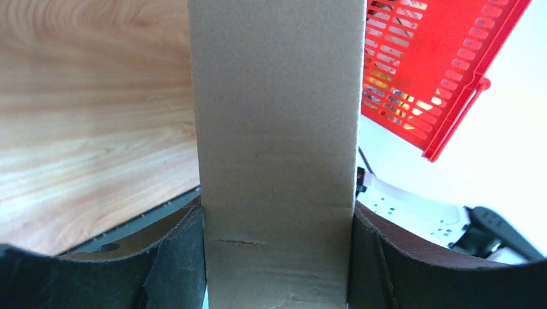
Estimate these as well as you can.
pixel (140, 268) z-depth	0.072 meters
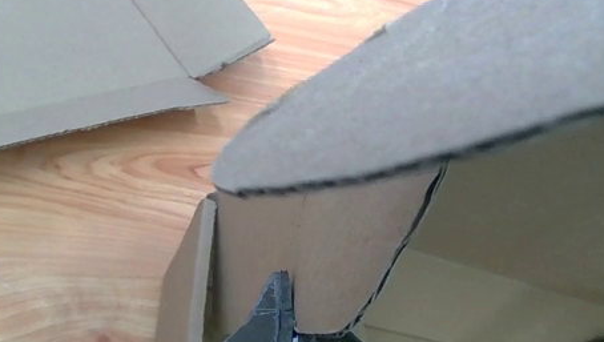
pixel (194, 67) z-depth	0.363 meters
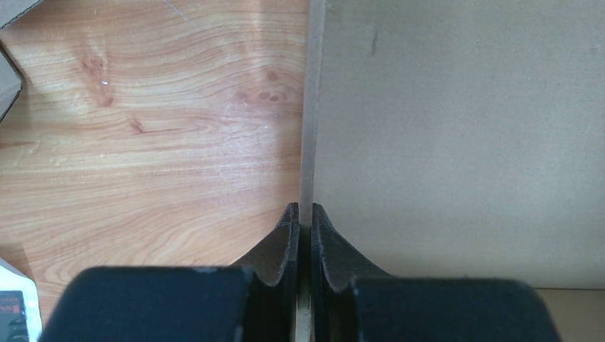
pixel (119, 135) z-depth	0.167 meters
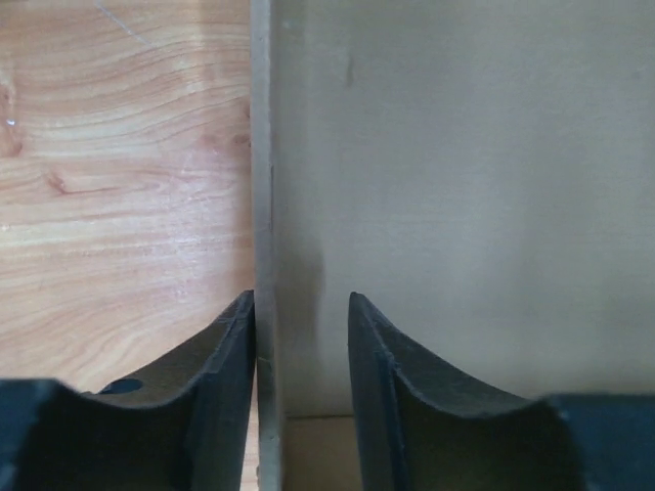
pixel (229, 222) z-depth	0.171 meters
